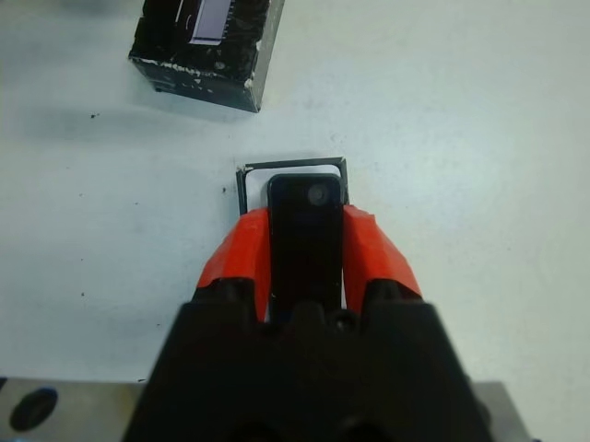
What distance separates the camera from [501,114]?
5.97 inches

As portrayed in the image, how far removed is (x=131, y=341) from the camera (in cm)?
13.9

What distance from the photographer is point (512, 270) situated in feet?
0.491

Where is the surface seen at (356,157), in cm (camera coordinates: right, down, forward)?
(2.8, -4.4, 14.7)

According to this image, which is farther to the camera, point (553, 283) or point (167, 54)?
point (553, 283)

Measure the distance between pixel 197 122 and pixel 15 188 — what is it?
0.100m

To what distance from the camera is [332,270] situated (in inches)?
4.59

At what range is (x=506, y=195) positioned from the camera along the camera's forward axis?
0.151 meters

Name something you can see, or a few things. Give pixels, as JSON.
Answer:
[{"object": "box", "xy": [290, 168]}]

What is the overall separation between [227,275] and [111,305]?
103 millimetres

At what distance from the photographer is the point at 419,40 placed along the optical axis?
0.150 metres

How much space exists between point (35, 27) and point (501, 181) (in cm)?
26.8

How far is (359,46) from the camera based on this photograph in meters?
0.149

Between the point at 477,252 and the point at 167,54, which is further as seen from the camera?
the point at 477,252

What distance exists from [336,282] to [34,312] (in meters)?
0.153

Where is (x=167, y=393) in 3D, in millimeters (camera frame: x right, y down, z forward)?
(-22, 25, 45)

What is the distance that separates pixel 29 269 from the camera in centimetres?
13.7
